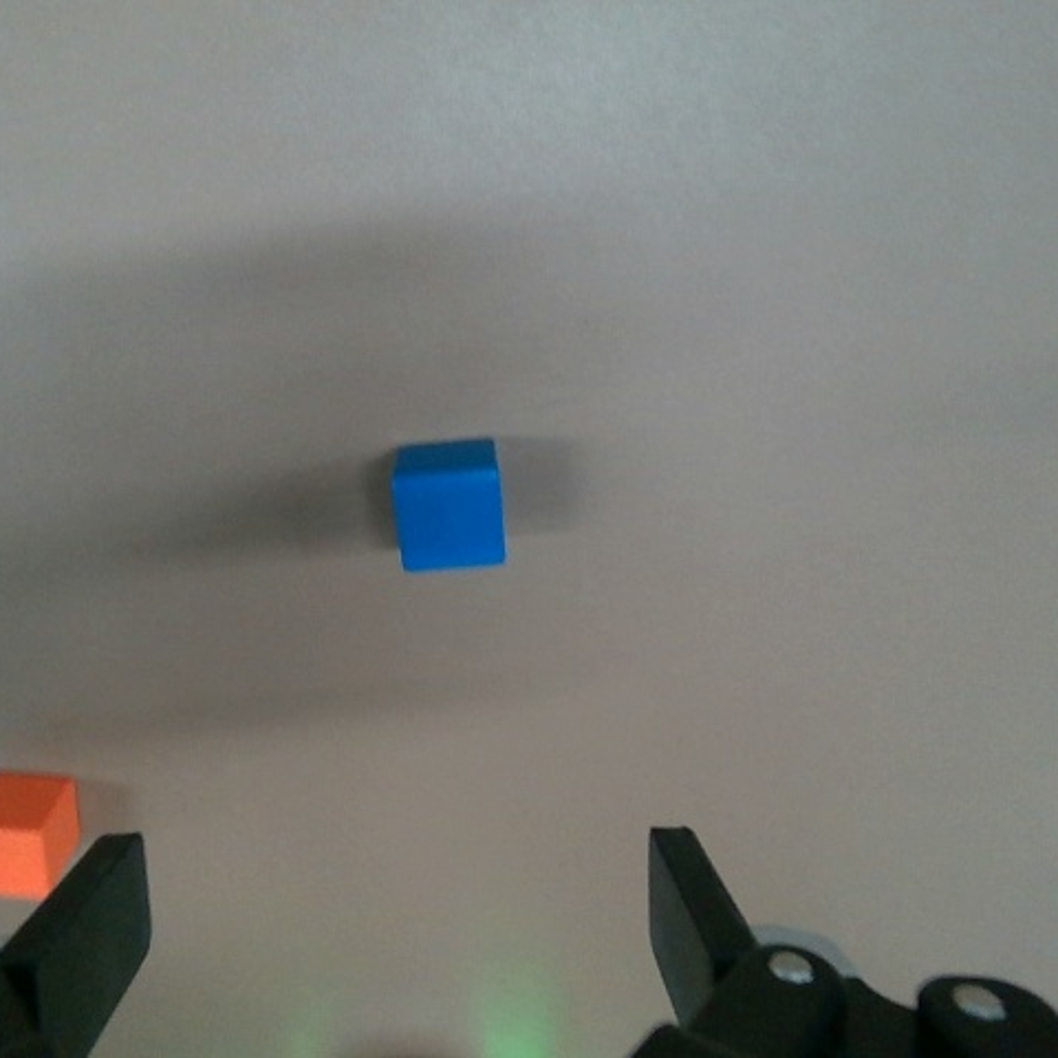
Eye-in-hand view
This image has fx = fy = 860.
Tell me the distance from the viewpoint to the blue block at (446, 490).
About 393 mm.
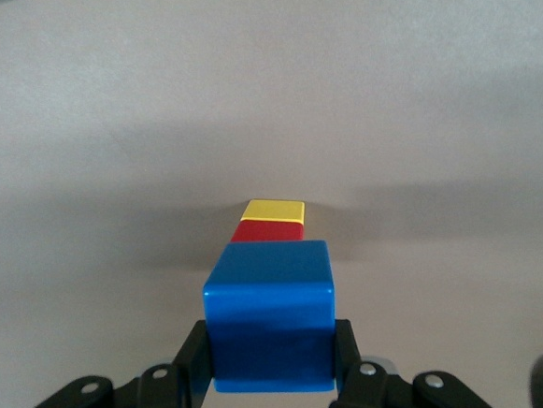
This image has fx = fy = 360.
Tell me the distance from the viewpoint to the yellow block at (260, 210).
About 301 mm.
